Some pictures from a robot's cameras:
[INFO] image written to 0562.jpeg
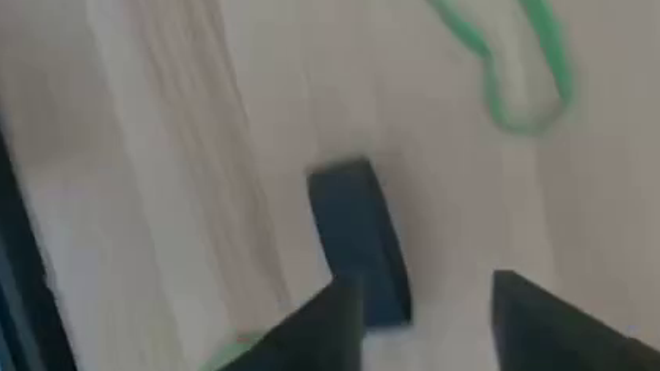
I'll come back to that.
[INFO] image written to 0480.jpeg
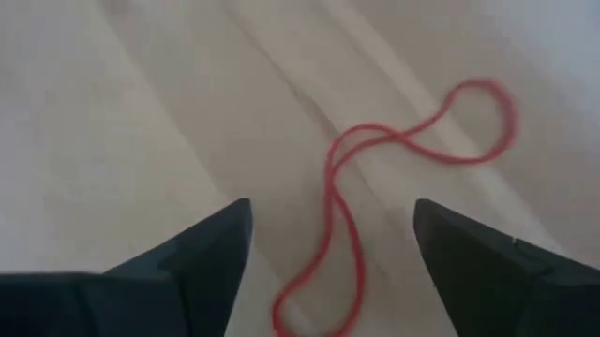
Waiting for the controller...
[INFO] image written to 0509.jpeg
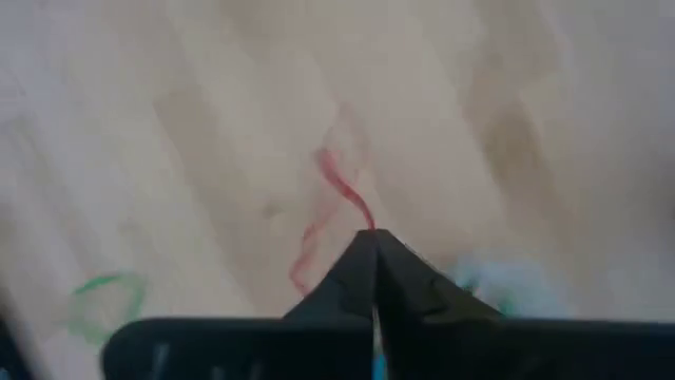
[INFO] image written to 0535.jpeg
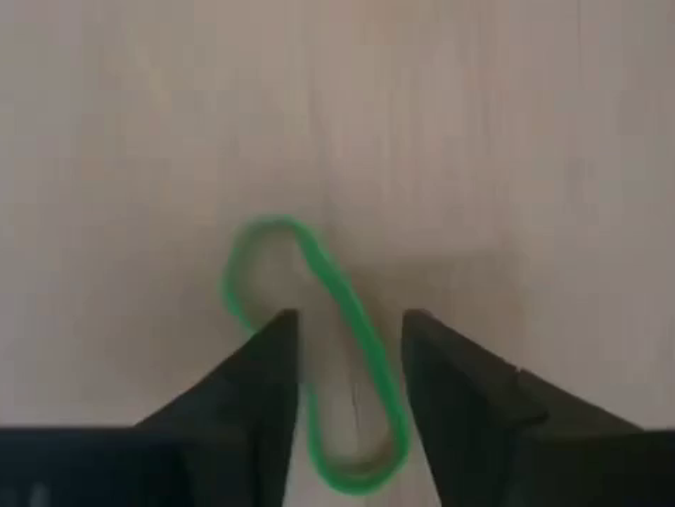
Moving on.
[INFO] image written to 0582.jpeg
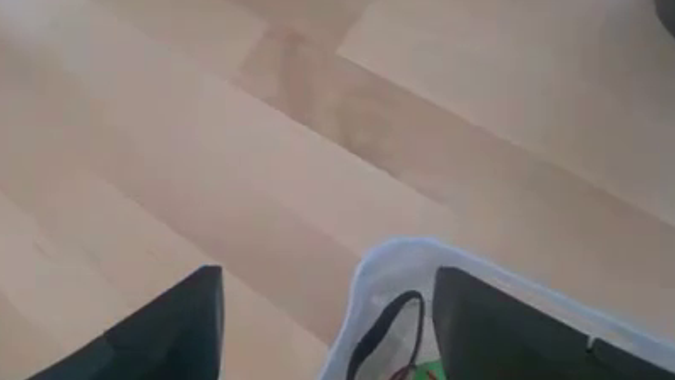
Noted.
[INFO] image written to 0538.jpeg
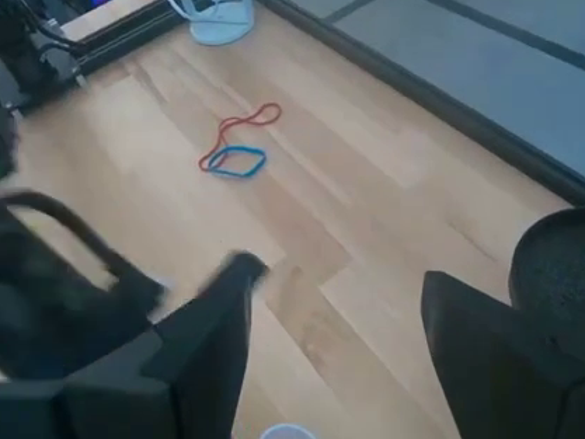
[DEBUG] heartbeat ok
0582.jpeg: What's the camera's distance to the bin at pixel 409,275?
roughly 27.8 cm
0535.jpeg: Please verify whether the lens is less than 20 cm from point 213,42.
yep
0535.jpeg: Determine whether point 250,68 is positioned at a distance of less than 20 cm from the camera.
yep
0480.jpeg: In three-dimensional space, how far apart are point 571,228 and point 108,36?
roughly 19.6 cm
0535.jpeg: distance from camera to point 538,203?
roughly 11.2 cm
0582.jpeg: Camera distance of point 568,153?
roughly 28.8 cm
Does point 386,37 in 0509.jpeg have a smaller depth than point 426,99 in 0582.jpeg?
yep
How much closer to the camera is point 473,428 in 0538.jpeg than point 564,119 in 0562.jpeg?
7.1 cm
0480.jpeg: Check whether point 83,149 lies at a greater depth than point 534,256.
yep
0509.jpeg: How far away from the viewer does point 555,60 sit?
roughly 26.9 cm
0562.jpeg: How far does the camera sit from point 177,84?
roughly 17.5 cm
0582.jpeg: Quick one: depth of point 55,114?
roughly 34.5 cm
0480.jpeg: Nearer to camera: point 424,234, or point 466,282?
point 466,282
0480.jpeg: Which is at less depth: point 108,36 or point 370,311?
point 370,311
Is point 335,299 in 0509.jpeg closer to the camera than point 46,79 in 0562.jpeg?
yep
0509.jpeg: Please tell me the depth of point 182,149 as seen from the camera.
roughly 26.8 cm
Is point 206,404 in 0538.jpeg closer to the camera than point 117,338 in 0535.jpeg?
yep
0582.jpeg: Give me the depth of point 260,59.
roughly 33.3 cm
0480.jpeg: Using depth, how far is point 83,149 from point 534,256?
roughly 14.4 cm
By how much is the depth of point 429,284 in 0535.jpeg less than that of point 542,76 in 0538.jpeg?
170.6 cm
